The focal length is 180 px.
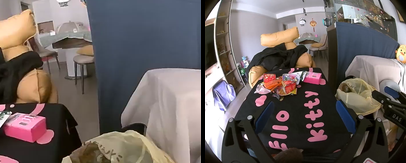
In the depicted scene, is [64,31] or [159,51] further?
[64,31]

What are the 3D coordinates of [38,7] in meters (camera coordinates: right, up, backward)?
(-1.830, 2.569, -5.366)

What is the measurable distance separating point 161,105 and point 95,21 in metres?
0.307

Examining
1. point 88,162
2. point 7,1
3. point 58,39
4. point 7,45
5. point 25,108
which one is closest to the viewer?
point 88,162

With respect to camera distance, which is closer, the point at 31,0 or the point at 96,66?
the point at 96,66

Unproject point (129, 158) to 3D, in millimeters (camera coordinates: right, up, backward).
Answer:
(71, -168, -372)

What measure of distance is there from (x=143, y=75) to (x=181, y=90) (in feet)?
0.787

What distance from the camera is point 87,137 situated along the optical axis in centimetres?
140.8

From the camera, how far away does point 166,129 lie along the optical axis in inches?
14.01

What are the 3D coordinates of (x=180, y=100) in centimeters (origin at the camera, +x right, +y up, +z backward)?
(15.4, -2.6, -31.7)

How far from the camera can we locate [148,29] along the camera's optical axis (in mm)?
537

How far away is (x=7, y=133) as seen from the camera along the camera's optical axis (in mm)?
447

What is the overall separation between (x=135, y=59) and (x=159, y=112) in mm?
217

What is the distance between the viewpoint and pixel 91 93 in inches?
93.23

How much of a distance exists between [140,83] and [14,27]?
0.981 m

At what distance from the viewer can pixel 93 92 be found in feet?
8.016

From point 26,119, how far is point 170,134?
14.37 inches

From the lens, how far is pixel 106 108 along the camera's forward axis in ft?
1.997

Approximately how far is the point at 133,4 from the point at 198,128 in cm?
38.8

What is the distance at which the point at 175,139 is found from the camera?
30.5 centimetres

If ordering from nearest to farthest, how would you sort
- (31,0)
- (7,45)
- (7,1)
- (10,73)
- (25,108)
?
(25,108)
(10,73)
(7,45)
(7,1)
(31,0)

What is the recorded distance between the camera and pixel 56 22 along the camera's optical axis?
14.222 feet

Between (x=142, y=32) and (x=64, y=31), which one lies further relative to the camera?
(x=64, y=31)
